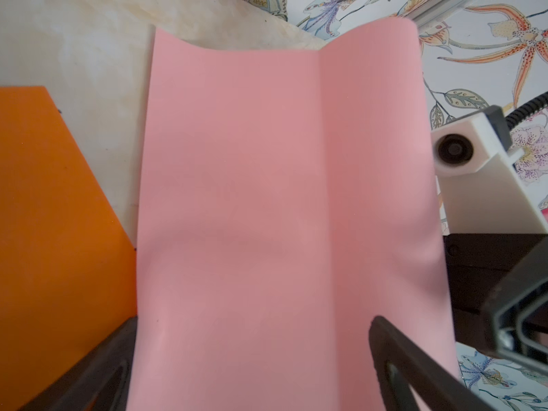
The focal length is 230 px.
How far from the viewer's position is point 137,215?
104 mm

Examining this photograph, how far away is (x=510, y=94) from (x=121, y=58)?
0.689m

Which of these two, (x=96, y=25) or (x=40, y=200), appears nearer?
(x=40, y=200)

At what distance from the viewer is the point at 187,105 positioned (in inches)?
5.30

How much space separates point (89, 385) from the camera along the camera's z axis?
2.49 inches

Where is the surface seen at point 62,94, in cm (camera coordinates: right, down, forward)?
(-8.9, -4.4, 9.0)

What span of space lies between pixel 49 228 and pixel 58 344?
38mm

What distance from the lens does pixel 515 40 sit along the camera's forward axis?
469mm

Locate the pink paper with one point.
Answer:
(270,213)

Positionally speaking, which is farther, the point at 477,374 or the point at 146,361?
the point at 477,374

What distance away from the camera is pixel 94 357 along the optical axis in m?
0.068

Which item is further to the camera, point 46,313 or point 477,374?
point 477,374

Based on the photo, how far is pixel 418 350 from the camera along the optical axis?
3.09 inches

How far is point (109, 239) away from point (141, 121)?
2.29 inches

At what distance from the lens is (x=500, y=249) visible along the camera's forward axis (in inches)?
5.63

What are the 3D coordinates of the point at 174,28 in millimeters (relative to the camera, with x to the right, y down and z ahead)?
(-64, -107, 142)

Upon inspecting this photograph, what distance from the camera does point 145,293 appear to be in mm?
98
